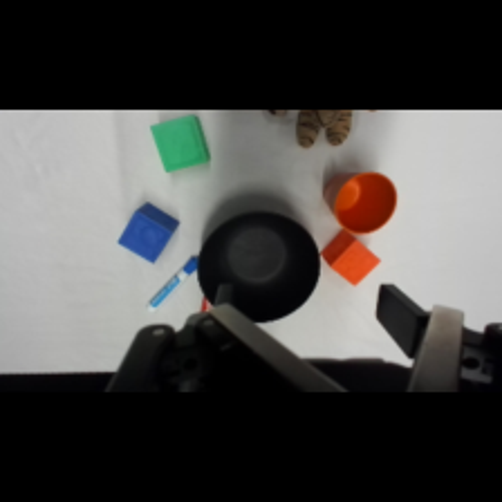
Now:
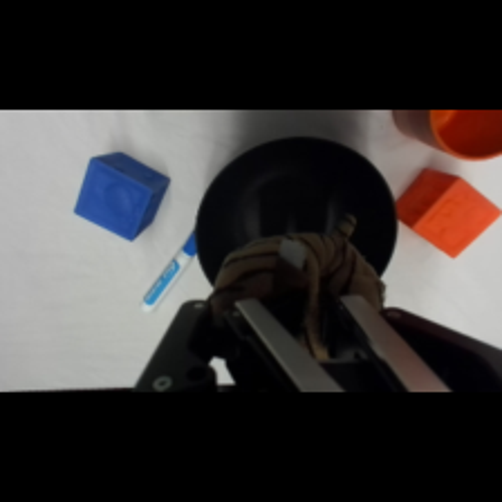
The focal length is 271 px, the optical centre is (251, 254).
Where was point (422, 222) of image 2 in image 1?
[336, 263]
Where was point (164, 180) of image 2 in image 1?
[176, 223]
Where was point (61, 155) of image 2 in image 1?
[105, 201]
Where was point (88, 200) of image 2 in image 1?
[128, 236]
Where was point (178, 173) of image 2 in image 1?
[185, 218]
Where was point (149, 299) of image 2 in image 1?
[154, 303]
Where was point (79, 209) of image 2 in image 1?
[121, 241]
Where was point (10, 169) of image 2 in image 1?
[65, 206]
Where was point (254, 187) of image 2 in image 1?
[236, 232]
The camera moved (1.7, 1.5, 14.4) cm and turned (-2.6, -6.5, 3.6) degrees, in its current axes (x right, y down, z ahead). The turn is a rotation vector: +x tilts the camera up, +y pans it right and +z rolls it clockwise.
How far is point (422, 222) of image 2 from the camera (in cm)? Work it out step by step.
Match in image 1: (336, 263)
Lens distortion: small
Without the rotation = (336, 263) rotated by (2.6, 6.5, -3.6) degrees = (371, 244)
Parallax in x = 371 − 422 = -51 px
Pixels from centre = 371 − 251 = 120 px
Depth = (focal length × move right − pixels from centre × move ahead) / parallax = (271 × 1.7 − 120 × 14.4) / (-51) = (460.7 − 1728) / (-51) = -1267.3 / (-51) = 24.8 cm
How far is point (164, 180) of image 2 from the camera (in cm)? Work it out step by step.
Match in image 1: (176, 223)
Lens distortion: small
Without the rotation = (176, 223) rotated by (2.6, 6.5, -3.6) degrees = (206, 215)
Parallax in x = 206 − 164 = 42 px
Pixels from centre = 206 − 251 = -45 px
Depth = (focal length × move right − pixels from centre × move ahead) / parallax = (271 × 1.7 − (-45) × 14.4) / 42 = (460.7 − (-648)) / 42 = 1108.7 / 42 = 26.4 cm
